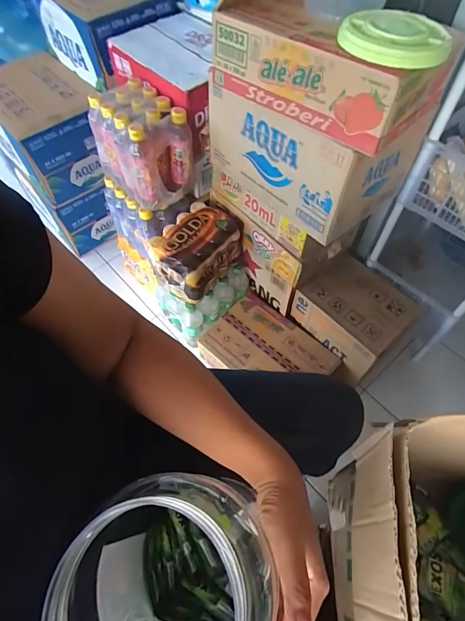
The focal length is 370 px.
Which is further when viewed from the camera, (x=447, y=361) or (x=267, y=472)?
(x=447, y=361)

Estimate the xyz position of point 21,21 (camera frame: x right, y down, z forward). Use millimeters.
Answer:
(-765, -1050, 1351)

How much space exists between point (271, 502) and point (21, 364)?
0.978 ft

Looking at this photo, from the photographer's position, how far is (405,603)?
0.29 meters

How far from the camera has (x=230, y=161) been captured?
2.651ft

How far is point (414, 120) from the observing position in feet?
1.97

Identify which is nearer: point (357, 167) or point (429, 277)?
point (357, 167)

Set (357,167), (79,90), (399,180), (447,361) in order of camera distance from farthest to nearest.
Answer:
1. (447,361)
2. (79,90)
3. (399,180)
4. (357,167)

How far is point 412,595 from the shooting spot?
0.951 feet

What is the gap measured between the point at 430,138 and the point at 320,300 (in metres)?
0.42

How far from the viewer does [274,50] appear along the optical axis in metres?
0.55

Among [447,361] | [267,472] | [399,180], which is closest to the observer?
[267,472]

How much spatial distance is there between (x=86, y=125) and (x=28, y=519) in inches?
36.07

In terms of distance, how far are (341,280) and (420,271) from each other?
17.48 inches

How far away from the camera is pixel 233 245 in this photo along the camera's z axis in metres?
0.97

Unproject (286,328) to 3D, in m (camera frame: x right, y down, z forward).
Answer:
(0.153, 0.050, 1.054)

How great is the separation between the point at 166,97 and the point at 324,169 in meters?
0.42

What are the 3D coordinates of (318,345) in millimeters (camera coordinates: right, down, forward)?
(236, 97, 1016)

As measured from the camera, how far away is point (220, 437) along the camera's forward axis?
360 mm

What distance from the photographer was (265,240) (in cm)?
90.4

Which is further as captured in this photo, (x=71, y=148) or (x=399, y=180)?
(x=71, y=148)

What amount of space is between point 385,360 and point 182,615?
3.055 feet

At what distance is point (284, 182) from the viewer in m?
0.72
